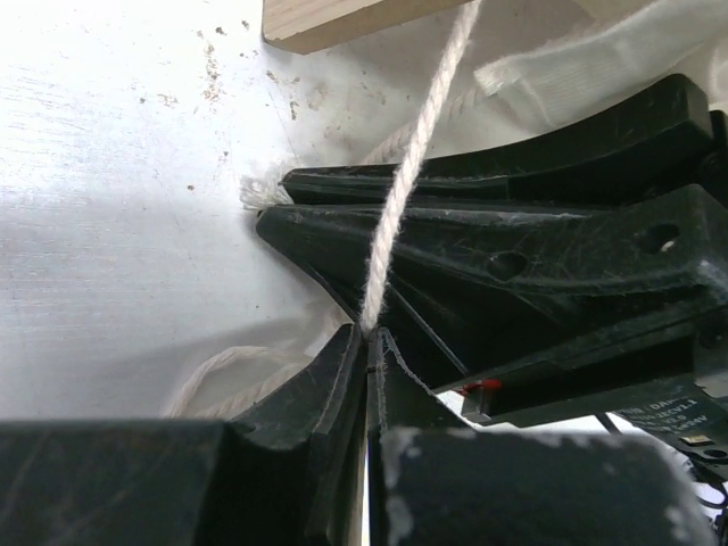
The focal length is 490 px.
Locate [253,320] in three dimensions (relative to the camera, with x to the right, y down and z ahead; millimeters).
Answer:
(-37, 16, 169)

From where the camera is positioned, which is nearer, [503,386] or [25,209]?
[25,209]

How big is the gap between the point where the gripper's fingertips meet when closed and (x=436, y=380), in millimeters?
30

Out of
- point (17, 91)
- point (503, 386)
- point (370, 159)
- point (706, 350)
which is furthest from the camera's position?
point (370, 159)

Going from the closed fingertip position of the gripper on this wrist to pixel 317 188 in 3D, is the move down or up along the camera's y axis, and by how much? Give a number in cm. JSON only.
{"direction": "up", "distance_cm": 4.6}

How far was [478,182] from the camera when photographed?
0.141 m

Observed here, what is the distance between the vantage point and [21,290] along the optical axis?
124 millimetres

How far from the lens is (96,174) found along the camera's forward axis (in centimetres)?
13.2

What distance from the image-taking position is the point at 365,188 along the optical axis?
15.2 cm

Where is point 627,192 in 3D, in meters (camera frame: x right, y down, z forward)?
(0.070, -0.021, 0.128)

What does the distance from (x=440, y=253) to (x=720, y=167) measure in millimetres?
68

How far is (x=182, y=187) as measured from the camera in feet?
0.485

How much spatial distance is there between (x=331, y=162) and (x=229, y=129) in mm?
41

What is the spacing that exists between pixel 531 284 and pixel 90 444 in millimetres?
97

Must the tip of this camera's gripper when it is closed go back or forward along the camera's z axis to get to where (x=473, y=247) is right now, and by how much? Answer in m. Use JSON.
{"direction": "back", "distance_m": 0.024}

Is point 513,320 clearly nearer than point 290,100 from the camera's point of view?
Yes

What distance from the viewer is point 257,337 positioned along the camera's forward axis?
0.561 ft

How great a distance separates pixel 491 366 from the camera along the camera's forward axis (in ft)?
0.463

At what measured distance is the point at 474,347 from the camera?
0.482 feet

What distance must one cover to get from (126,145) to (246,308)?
61mm

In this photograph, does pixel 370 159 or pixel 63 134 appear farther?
pixel 370 159

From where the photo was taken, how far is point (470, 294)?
0.138m

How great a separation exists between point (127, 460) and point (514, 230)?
0.106 meters

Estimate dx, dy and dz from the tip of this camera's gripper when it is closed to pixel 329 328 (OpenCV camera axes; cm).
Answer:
(-1.4, 0.3, 4.2)

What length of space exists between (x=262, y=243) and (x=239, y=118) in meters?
0.041

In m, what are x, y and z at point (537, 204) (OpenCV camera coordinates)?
(0.047, -0.019, 0.132)

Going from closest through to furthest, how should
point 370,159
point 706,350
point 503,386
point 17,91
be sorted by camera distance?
point 706,350 → point 17,91 → point 503,386 → point 370,159
